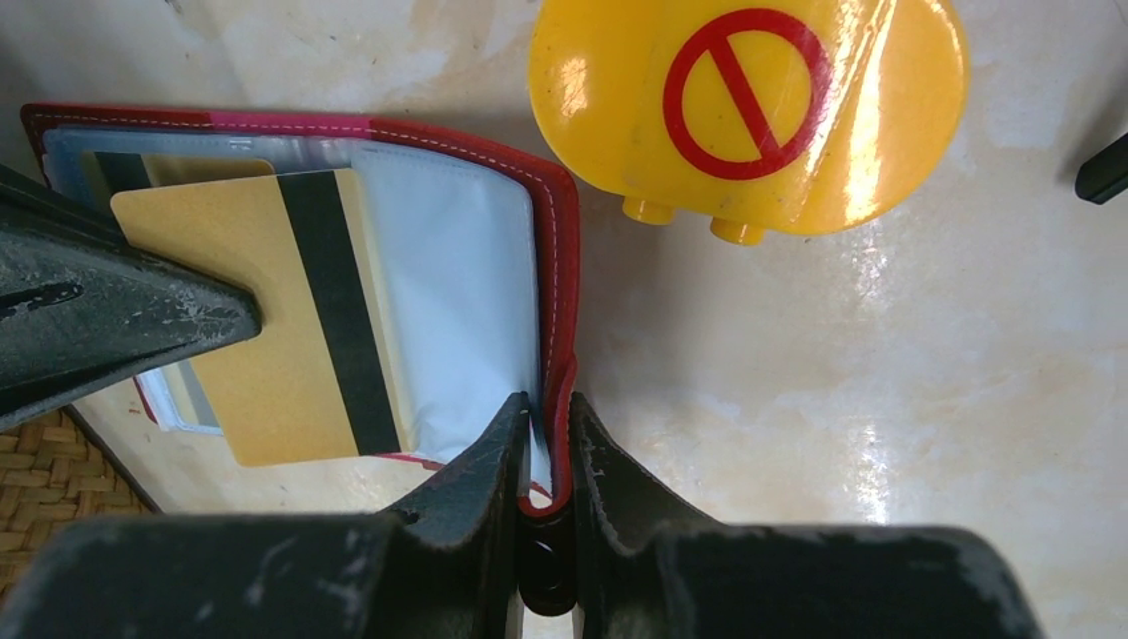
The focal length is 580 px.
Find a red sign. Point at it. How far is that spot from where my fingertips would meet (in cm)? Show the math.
Where the fingertips would meet: at (549, 403), depth ≈ 14.9 cm
Red sign: at (699, 43), depth ≈ 8.2 cm
Ahead = object depth − fingertip depth = 8.2 − 14.9 = -6.7 cm
Right of the fingertips ≈ 2.3 cm
Down from the fingertips ≈ -6.1 cm
Total distance = √(ahead² + right² + down²) = √((-6.7)² + 2.3² + (-6.1)²) = 9.3 cm
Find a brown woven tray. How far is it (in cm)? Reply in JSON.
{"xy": [64, 485], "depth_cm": 20.2}
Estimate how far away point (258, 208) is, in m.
0.135
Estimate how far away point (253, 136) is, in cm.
13.7
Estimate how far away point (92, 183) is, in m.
0.147
